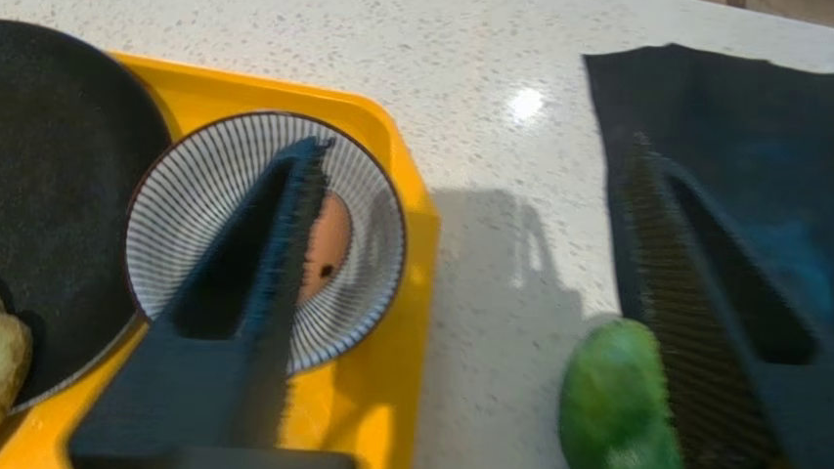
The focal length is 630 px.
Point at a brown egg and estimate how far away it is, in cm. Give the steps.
Position in the image: (337, 227)
Edge pixels: (320, 290), (338, 195)
Size in the image = √((338 - 320)² + (290 - 195)²) = 97 px
Physical size ≈ 4.1 cm
Depth = focal length × physical size / size in the image = 630 × 4.1 / 97 = 26.6 cm
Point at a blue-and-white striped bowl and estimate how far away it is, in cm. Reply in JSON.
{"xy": [202, 175], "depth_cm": 27.3}
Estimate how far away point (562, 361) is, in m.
0.309
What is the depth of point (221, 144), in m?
0.275
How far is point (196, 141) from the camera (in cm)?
26.5
